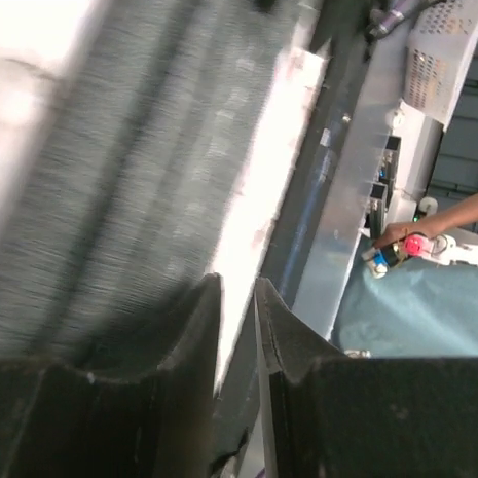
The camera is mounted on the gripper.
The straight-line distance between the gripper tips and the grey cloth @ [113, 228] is 0.053m.
